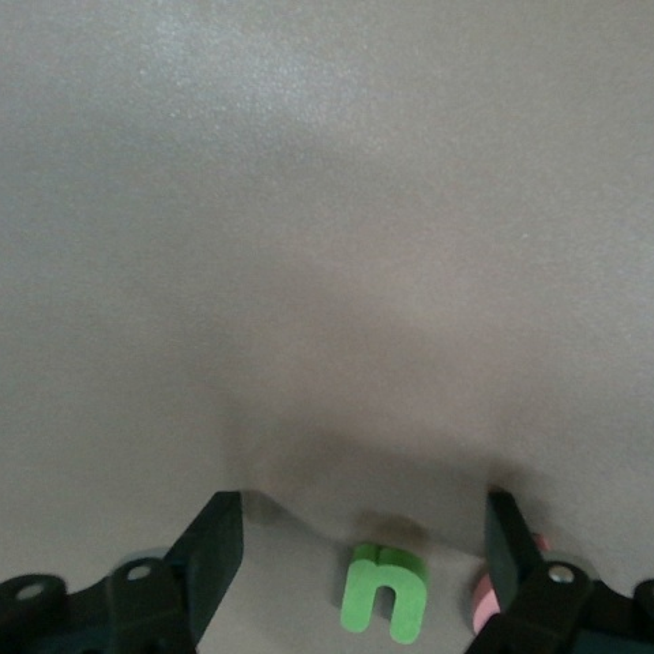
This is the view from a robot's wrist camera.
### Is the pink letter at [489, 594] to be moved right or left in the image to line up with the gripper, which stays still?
left

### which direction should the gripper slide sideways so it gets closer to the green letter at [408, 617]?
right

